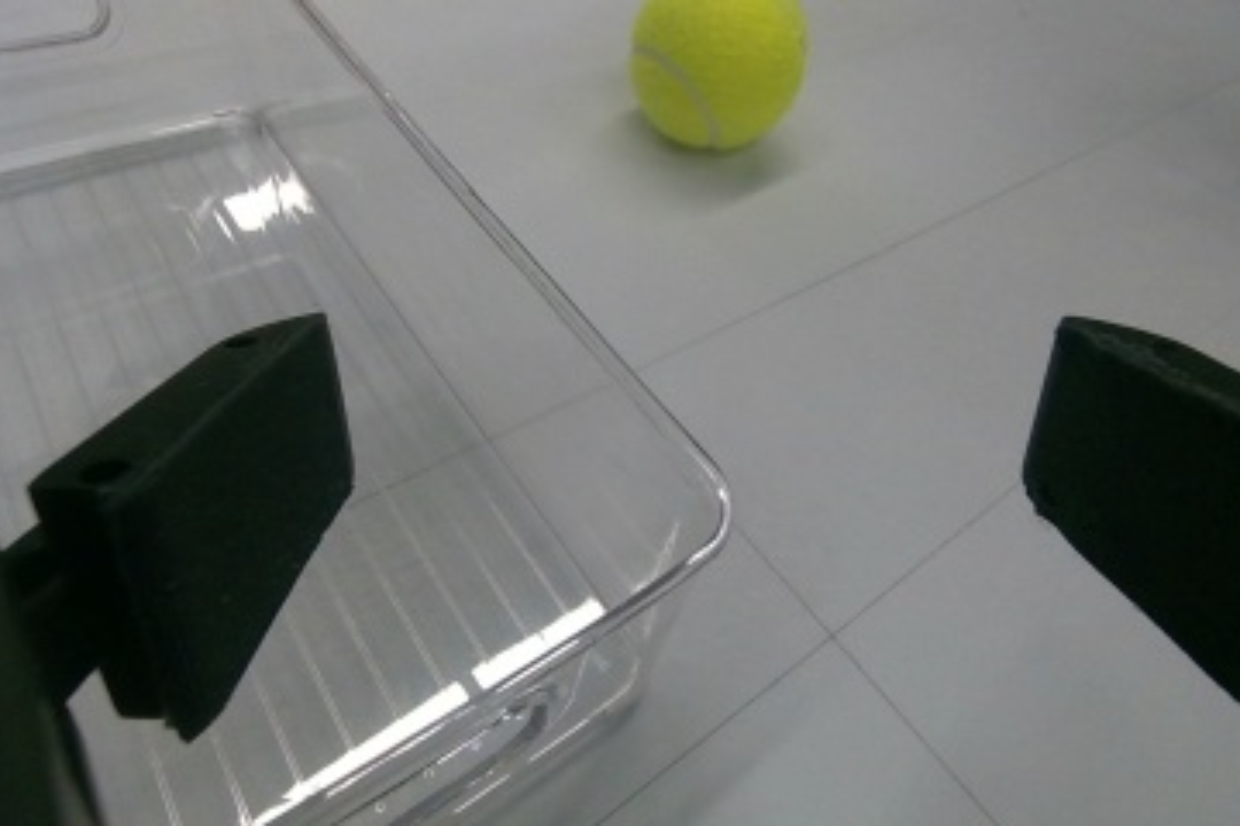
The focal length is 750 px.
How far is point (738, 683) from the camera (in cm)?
16.8
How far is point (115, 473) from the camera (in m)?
0.06
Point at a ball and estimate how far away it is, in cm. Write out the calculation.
Position in the image: (721, 67)
Opposite edges: (632, 75), (804, 75)
Apparent span = 804 − 632 = 172 px
Real span ≈ 6.3 cm
Distance from the camera = focal length × real span ÷ apparent span = 750 × 6.3 ÷ 172 = 27.5 cm
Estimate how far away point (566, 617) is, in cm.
17.1
